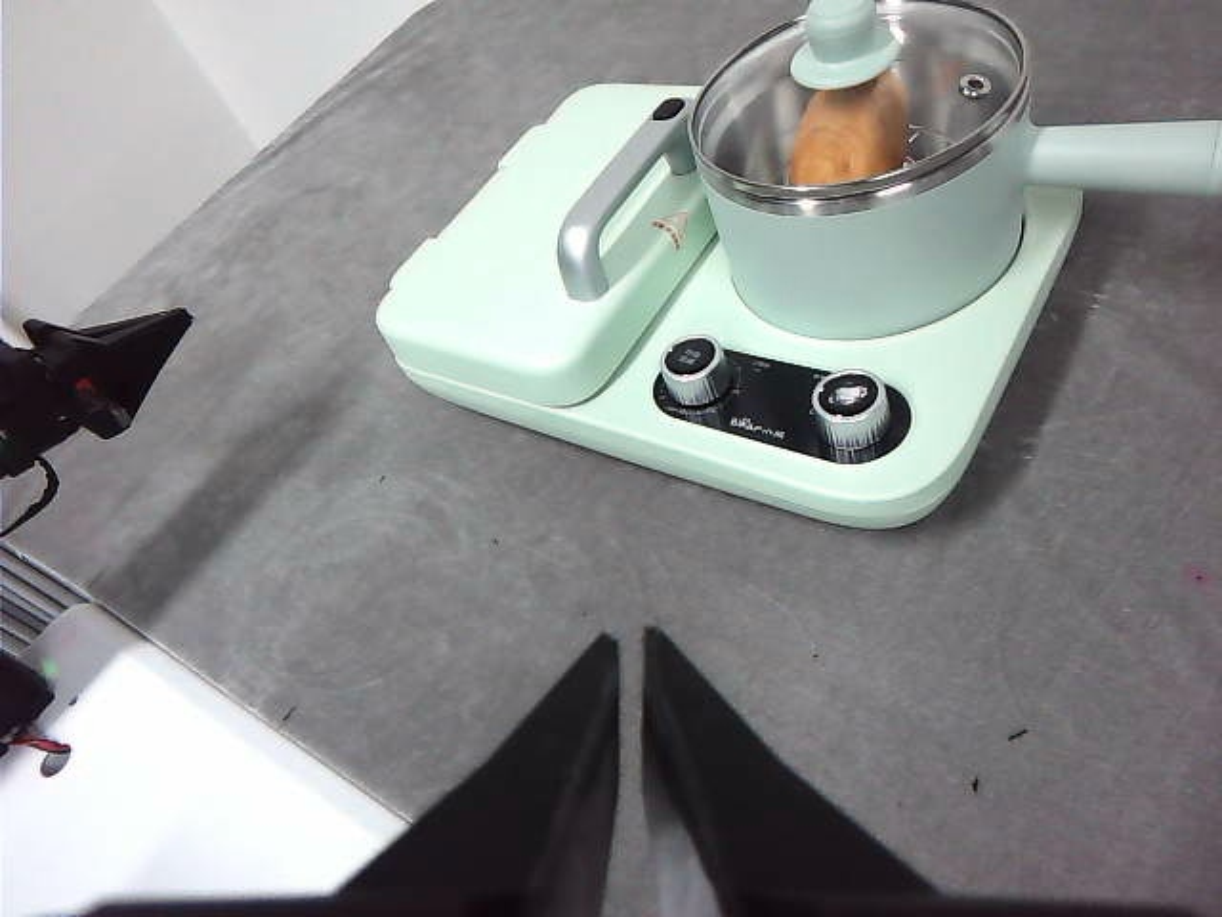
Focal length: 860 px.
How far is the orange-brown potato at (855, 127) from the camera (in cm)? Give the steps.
Real size ~ 5.2 cm
Edges: (796, 136), (908, 120)
Size in the image = sqrt((908 - 796)**2 + (136 - 120)**2) = 113 px
Depth = focal length * real size / size in the image = 860 * 5.2 / 113 = 39.6 cm
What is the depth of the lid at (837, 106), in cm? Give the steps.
Real size ~ 15.3 cm
Edges: (695, 106), (1024, 106)
Size in the image = 1024 - 695 = 329 px
Depth = focal length * real size / size in the image = 860 * 15.3 / 329 = 40.0 cm
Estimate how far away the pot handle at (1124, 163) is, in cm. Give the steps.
Real size ~ 2.7 cm
Edges: (1124, 125), (1124, 190)
Size in the image = 190 - 125 = 65 px
Depth = focal length * real size / size in the image = 860 * 2.7 / 65 = 35.7 cm
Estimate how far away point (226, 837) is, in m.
0.434
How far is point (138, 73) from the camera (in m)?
1.431
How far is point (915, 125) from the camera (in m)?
0.414
